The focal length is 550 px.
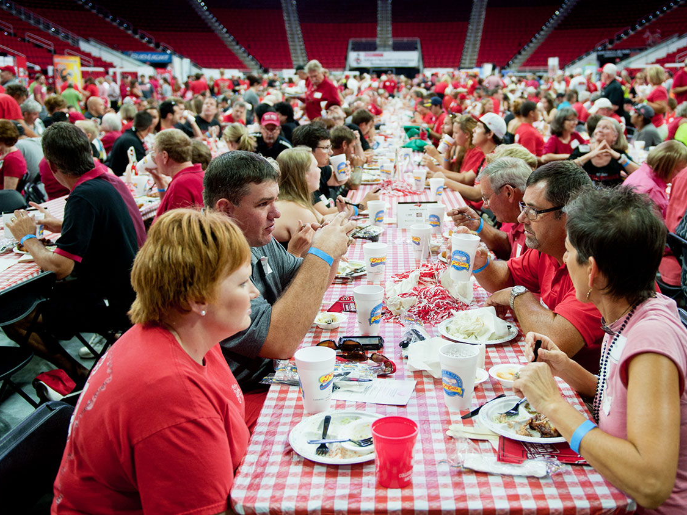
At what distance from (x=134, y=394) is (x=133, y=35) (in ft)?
120

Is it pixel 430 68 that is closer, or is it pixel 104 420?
pixel 104 420

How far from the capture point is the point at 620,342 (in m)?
1.44

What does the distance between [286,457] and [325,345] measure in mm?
701

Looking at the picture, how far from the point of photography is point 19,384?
13.0 ft

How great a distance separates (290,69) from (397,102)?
14.5 metres

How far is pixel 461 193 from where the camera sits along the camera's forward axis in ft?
17.9

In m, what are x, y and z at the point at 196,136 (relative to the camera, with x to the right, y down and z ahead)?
(-2.30, -1.89, 8.78)

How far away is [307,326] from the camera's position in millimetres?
2029

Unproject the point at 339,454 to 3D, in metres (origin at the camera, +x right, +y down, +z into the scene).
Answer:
(-0.01, 0.51, 1.42)

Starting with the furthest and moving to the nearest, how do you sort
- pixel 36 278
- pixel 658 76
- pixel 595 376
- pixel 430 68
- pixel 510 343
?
1. pixel 430 68
2. pixel 658 76
3. pixel 36 278
4. pixel 510 343
5. pixel 595 376

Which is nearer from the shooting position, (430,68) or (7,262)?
(7,262)

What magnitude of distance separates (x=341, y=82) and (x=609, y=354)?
17.3 m

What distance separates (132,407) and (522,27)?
1465 inches

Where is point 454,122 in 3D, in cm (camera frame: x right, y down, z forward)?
(129, -155, 631)

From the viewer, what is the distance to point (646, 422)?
3.90 feet

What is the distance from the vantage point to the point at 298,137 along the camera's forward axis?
16.4 ft

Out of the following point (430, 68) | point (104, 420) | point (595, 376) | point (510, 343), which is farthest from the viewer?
point (430, 68)

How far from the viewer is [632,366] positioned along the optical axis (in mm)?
1266

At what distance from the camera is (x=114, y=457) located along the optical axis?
1.26m

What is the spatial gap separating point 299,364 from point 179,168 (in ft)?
11.5

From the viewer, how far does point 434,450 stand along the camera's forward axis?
1.44m

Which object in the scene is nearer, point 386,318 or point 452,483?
point 452,483
